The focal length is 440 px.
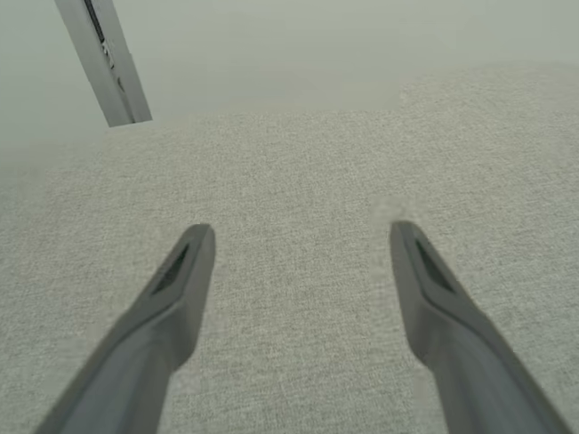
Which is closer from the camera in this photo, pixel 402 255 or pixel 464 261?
pixel 402 255

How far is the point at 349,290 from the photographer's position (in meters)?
0.221

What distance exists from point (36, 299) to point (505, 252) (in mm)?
253

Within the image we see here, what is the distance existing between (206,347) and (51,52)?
64.2cm

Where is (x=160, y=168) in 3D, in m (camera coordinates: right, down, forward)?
(-0.099, -0.037, 0.336)

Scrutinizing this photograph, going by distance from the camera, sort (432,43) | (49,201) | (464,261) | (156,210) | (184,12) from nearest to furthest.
(464,261) → (156,210) → (49,201) → (184,12) → (432,43)

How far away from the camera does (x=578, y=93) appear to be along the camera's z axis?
367 mm

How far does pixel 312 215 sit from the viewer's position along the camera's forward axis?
268 mm

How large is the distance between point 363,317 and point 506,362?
0.139 m

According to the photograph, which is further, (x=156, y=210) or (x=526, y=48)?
(x=526, y=48)

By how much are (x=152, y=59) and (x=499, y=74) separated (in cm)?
50.9

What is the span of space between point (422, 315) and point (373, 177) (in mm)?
215

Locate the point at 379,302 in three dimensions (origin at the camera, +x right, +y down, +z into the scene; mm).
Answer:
(43, 41, 214)

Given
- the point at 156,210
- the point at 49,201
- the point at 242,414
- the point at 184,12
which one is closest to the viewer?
the point at 242,414

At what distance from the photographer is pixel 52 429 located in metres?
0.060

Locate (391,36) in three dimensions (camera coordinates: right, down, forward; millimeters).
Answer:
(166, -292, 702)

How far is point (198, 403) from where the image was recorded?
0.612ft

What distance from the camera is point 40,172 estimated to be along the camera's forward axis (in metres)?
0.358

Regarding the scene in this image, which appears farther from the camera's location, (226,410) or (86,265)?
(86,265)

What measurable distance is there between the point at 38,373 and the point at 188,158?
0.619ft

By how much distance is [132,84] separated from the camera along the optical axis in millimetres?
707

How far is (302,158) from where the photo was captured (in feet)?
1.062

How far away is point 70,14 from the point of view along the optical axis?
633 millimetres
